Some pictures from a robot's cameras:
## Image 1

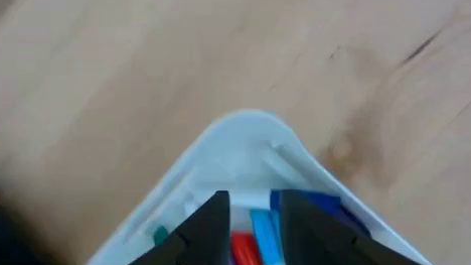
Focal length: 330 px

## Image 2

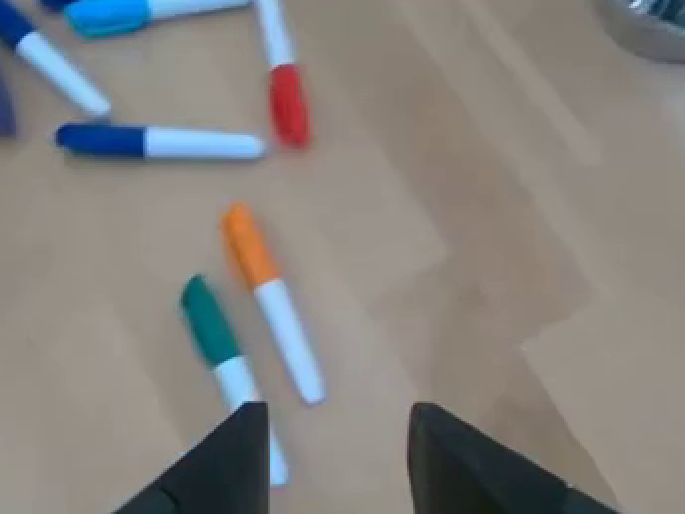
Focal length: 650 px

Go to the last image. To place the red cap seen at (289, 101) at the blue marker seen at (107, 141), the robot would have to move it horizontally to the left in the image.
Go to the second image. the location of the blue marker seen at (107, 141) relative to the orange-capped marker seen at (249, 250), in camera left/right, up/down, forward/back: 6.0 centimetres left, 4.8 centimetres up and 0.7 centimetres forward
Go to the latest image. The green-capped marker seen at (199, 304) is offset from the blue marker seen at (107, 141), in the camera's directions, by 4.1 centimetres right, 7.0 centimetres down and 1.6 centimetres back.
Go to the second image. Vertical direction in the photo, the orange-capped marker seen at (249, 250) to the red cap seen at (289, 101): up.
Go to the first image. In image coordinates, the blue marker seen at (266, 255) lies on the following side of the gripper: right.
